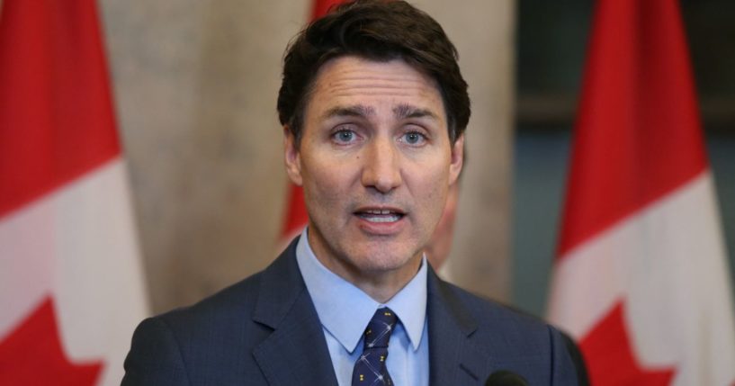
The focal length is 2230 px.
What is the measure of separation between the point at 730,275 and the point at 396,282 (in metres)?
5.54

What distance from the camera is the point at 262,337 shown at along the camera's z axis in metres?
3.95

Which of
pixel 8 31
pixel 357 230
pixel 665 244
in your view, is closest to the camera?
pixel 357 230

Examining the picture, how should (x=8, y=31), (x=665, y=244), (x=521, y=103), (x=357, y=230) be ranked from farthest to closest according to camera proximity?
(x=521, y=103) > (x=665, y=244) > (x=8, y=31) > (x=357, y=230)

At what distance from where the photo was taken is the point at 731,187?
9.34 m

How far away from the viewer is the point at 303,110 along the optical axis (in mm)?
4137

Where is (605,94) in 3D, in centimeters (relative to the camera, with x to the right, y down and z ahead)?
(76, -31, 709)

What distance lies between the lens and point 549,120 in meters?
9.24

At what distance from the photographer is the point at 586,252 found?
23.2 ft

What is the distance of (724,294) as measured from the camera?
7.04 meters

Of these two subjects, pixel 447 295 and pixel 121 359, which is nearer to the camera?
pixel 447 295

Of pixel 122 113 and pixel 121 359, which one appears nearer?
pixel 121 359

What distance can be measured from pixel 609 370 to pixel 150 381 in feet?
10.9

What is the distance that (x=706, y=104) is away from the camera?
30.3 feet

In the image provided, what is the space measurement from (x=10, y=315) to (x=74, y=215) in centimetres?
44

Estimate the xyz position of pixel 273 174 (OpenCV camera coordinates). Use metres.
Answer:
(-0.32, -0.07, 7.68)

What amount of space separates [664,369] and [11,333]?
219 centimetres

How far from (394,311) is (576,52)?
5.64m

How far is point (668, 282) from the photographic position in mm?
7035

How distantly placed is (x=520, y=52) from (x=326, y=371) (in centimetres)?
581

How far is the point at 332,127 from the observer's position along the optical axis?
13.0ft

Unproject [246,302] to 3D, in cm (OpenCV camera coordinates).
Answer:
(-22, 20, 406)
